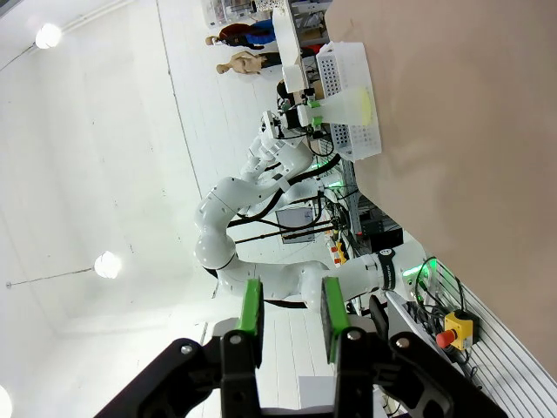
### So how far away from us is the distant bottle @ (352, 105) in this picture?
67.3 cm

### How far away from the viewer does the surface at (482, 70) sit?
28.7 cm

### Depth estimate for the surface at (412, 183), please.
59.0 cm

